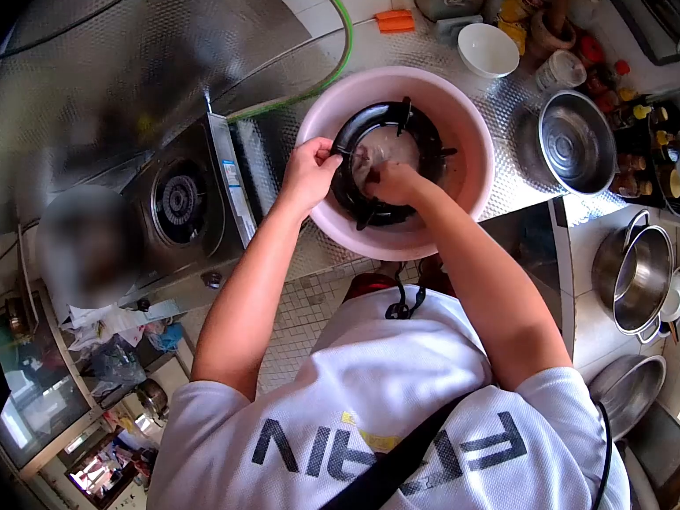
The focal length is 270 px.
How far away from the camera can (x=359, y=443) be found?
17.3cm

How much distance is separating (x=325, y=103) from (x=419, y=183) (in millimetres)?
211

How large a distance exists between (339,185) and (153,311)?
0.842m

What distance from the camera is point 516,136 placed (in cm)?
44.2

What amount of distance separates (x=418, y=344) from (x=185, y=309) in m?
0.778

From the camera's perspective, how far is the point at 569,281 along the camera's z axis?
1.604 feet

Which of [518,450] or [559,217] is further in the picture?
[559,217]

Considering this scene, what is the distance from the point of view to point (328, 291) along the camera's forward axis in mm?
1419

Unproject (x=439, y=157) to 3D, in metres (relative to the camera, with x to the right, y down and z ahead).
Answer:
(0.180, -0.179, 0.449)

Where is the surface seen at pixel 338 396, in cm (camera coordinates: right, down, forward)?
(-0.3, 12.8, 22.2)

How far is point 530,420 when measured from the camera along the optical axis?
14.5 cm

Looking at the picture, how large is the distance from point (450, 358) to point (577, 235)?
489 millimetres

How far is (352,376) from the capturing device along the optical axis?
256mm

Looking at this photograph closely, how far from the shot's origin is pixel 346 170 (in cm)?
42.8

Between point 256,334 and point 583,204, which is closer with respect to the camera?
point 256,334

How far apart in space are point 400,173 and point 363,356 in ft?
0.837

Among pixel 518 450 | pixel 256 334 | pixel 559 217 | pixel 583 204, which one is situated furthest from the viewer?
pixel 559 217

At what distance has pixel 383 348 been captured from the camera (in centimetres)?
27.8

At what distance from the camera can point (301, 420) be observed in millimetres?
196

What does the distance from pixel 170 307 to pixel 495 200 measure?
39.15 inches

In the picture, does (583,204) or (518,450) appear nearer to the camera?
(518,450)

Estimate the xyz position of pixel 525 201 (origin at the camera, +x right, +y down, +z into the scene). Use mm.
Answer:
(384, -114, 464)

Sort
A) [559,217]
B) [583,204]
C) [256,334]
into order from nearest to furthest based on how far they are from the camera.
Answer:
[256,334]
[583,204]
[559,217]
